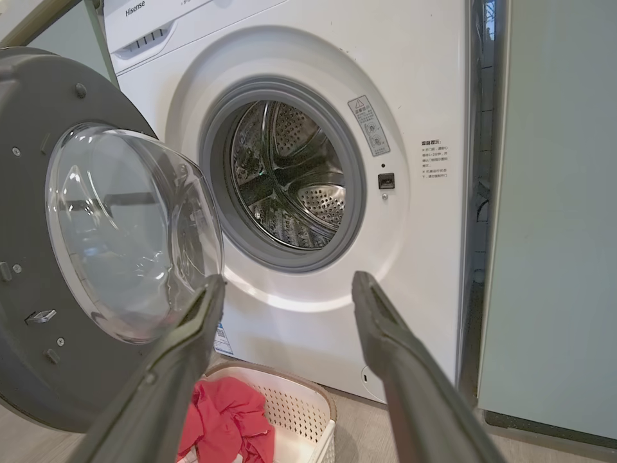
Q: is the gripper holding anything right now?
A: No, the jaws are open and empty.
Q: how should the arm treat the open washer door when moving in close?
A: Steer clear, don't bump it
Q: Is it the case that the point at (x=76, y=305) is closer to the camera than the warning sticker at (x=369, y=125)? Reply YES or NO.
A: YES
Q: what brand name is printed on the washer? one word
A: Hisense
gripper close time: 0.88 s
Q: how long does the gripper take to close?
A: 0.88 s
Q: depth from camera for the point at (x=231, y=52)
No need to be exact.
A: Measured from the camera, the point at (x=231, y=52) is 472 mm away.
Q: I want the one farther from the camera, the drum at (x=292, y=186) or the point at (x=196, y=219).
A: From the camera's viewpoint, the farther of the drum at (x=292, y=186) and the point at (x=196, y=219) is the drum at (x=292, y=186).
